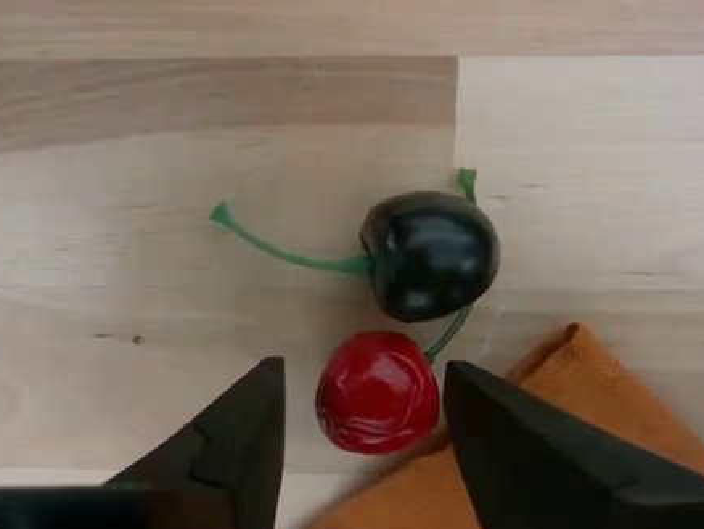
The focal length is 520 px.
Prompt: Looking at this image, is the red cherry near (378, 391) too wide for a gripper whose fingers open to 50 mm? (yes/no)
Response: no

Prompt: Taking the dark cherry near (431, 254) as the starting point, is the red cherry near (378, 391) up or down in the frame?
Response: down

